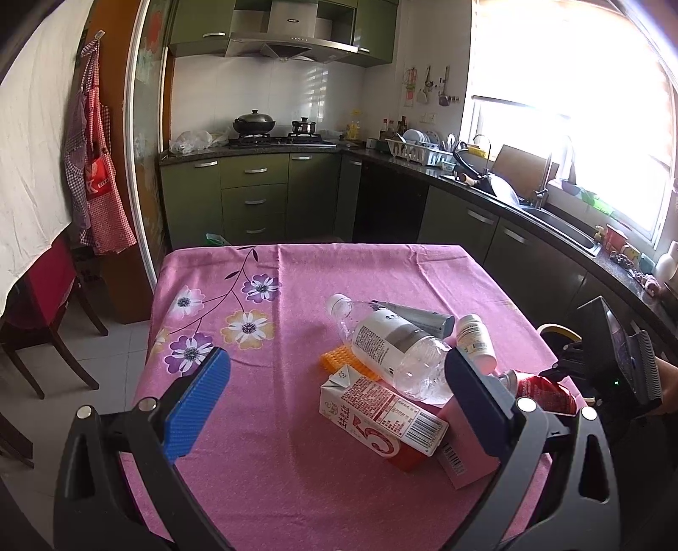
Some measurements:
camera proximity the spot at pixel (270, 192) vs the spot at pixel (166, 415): spot at pixel (166, 415)
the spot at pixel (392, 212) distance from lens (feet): 4.7
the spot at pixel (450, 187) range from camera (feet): 3.3
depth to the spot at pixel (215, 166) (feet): 4.7
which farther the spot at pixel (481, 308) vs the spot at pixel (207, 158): spot at pixel (207, 158)
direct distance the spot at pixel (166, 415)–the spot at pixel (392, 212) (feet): 4.8
